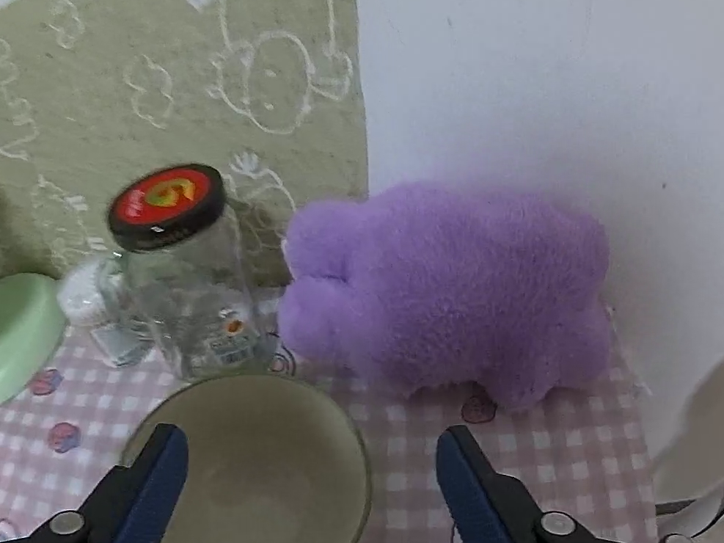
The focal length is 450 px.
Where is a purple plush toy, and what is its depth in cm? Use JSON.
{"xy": [418, 285], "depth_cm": 25.5}
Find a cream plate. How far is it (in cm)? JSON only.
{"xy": [276, 428], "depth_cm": 23.5}
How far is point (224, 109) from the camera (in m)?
0.280
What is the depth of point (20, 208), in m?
0.371
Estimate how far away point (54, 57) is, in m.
0.255
